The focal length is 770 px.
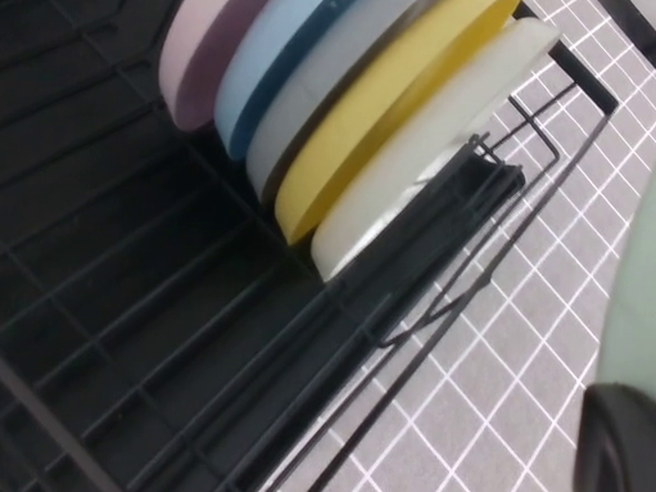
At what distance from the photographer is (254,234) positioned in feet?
1.495

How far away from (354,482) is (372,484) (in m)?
0.012

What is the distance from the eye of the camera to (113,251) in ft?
1.347

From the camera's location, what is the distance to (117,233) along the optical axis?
0.419m

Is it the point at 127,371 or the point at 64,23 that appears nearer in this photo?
the point at 127,371

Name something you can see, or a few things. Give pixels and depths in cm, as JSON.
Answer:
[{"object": "rack", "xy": [90, 312], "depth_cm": 39.3}]

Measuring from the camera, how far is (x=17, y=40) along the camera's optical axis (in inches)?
17.64

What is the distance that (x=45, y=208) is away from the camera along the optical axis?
16.00 inches

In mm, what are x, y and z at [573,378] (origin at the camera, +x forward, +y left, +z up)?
(555, -176, -95)

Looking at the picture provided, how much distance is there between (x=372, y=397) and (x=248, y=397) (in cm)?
8.9

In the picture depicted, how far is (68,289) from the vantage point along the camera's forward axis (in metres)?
0.393

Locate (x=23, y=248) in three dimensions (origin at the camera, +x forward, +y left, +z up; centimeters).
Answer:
(39.3, 15.2, -0.1)

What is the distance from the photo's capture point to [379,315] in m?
0.475

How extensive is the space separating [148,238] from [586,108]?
478 millimetres

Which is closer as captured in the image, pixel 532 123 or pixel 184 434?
pixel 184 434

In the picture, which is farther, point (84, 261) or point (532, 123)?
point (532, 123)

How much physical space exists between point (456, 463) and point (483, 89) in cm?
23.8

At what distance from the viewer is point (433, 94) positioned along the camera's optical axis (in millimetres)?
355
